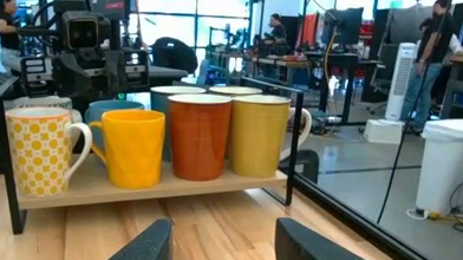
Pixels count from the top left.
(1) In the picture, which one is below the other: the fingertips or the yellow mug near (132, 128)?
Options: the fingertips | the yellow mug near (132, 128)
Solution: the fingertips
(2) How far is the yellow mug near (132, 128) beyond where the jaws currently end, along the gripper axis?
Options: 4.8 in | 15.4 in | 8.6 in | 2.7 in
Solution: 15.4 in
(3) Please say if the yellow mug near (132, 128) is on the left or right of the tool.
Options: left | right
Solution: left
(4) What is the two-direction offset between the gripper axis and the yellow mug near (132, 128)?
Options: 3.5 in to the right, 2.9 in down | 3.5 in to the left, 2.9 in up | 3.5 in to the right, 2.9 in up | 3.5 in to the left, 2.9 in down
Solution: 3.5 in to the left, 2.9 in down
